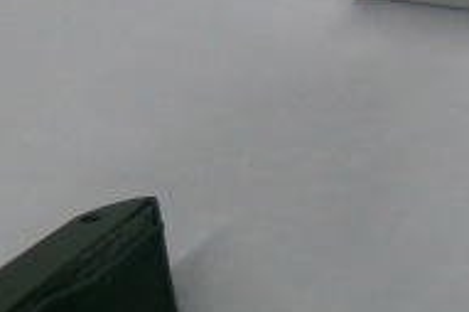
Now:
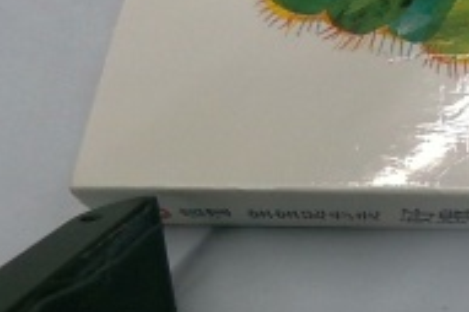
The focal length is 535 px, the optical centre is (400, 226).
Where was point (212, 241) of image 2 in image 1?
[434, 14]
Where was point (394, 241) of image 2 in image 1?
out of view
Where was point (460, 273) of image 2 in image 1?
out of view
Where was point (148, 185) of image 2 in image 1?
out of view
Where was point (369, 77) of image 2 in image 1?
out of view
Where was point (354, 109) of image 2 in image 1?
out of view
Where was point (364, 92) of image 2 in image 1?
out of view
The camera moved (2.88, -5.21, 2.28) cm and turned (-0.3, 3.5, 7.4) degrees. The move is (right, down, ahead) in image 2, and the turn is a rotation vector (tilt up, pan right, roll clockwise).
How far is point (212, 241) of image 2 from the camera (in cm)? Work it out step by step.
Same point in image 1: (434, 14)
Lens distortion: small
Without the rotation = (434, 14) rotated by (0.3, -3.5, -7.4) degrees = (374, 10)
Disparity in y = 10 - 241 = -231 px
Pixels from centre = 10 - 226 = -216 px
Depth = (focal length * move down - pixels from centre * move ahead) / disparity = (535 * (-5.21) - (-216) * 2.28) / (-231) = (-2787.35 - (-492.48)) / (-231) = -2294.87 / (-231) = 9.9 cm
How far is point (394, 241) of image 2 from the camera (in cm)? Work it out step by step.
Same point in image 1: out of view, so can't triangulate
Depth ≈ 10.2 cm
